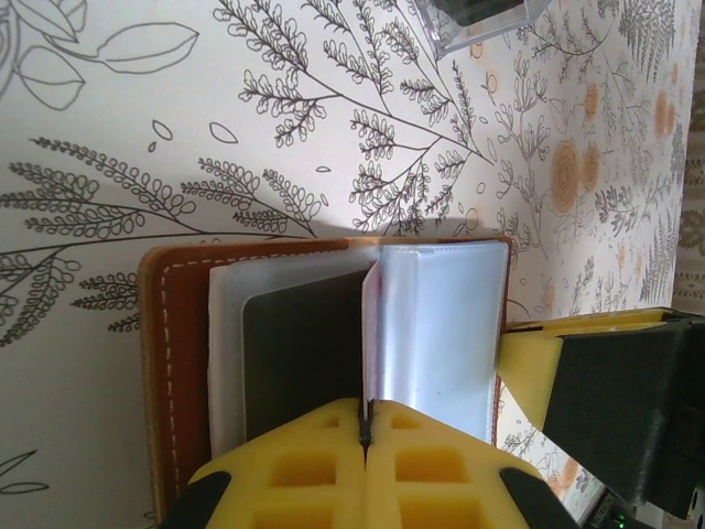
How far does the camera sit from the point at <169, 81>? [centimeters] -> Estimated at 9 cm.
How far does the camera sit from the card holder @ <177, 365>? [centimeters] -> Estimated at 8 cm.
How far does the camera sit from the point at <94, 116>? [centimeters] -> Estimated at 8 cm.
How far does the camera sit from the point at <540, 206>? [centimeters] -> Estimated at 21 cm.
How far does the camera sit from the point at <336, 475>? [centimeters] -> Estimated at 6 cm.
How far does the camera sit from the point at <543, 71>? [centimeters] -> Estimated at 20 cm.
